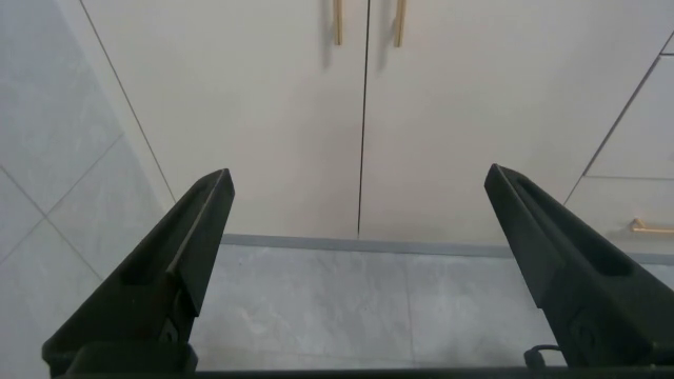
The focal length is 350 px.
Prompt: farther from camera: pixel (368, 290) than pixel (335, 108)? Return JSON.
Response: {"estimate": true}

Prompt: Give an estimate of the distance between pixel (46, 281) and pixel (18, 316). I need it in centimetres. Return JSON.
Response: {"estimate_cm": 5.2}

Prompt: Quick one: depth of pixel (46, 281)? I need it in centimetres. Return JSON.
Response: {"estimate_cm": 48.6}

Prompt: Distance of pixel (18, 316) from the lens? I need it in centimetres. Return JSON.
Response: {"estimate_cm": 44.9}

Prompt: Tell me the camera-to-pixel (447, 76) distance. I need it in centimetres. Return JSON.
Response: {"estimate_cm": 50.5}

